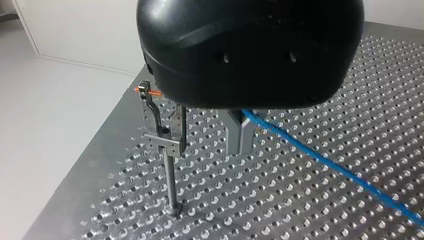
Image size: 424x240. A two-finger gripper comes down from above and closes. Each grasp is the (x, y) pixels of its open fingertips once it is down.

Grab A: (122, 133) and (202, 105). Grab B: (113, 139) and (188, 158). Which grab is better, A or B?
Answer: A

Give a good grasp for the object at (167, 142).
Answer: [[129, 109], [200, 127]]

